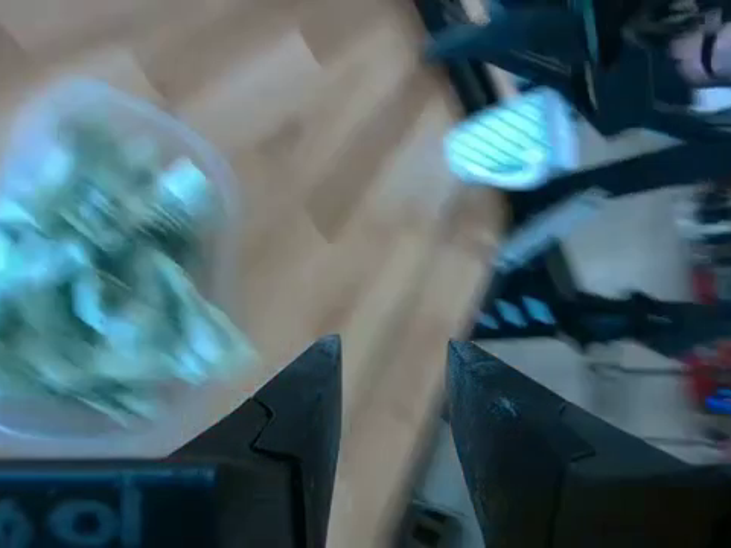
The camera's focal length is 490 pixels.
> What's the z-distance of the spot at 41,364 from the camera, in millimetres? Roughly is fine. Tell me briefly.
The z-distance from the camera to the spot at 41,364 is 182 mm.
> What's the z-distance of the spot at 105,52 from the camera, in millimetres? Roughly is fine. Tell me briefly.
The z-distance from the camera to the spot at 105,52 is 254 mm.
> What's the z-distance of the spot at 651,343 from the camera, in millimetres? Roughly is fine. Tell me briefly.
The z-distance from the camera to the spot at 651,343 is 707 mm.
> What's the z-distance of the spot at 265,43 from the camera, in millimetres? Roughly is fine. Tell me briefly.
The z-distance from the camera to the spot at 265,43 is 346 mm.
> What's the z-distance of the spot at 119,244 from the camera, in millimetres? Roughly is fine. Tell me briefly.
The z-distance from the camera to the spot at 119,244 is 191 mm.
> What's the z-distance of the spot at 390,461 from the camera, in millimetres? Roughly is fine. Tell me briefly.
The z-distance from the camera to the spot at 390,461 is 380 mm.
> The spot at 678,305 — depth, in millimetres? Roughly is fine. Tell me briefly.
The camera is separated from the spot at 678,305 by 677 mm.
